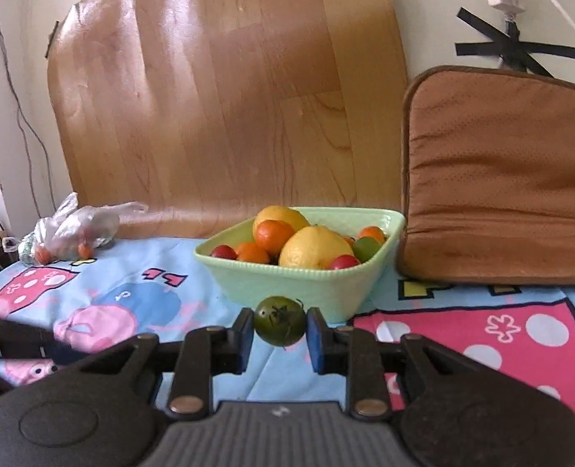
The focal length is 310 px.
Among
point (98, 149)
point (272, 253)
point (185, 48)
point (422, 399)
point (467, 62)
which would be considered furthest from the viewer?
point (98, 149)

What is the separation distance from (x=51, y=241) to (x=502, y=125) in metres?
0.743

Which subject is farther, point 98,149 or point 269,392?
point 98,149

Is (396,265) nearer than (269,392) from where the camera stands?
No

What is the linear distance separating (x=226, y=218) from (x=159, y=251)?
124 millimetres

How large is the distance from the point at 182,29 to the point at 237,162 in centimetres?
24.4

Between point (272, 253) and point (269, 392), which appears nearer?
point (269, 392)

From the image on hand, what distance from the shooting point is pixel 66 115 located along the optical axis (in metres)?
0.560

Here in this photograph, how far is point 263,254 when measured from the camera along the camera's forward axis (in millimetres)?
279

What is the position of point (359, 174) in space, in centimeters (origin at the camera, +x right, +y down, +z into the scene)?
(10.0, -8.3, 42.5)

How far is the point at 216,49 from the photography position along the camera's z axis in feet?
1.301

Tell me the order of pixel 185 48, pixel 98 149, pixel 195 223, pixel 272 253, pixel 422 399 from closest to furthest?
pixel 422 399, pixel 272 253, pixel 185 48, pixel 195 223, pixel 98 149

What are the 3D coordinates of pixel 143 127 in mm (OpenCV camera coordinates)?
(-262, -196, 507)

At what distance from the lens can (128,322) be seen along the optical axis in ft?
0.876

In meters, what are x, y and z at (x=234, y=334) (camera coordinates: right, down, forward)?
(-0.019, 0.036, 0.106)

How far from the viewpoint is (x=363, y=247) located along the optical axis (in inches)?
10.40

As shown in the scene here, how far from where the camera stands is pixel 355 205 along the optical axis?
44.2cm

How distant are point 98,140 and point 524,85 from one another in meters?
0.762

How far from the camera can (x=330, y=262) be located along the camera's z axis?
0.770ft

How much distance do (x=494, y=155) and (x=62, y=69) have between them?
84.9cm

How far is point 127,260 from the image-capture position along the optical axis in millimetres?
431

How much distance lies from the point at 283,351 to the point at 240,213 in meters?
0.325

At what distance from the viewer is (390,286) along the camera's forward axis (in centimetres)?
27.7
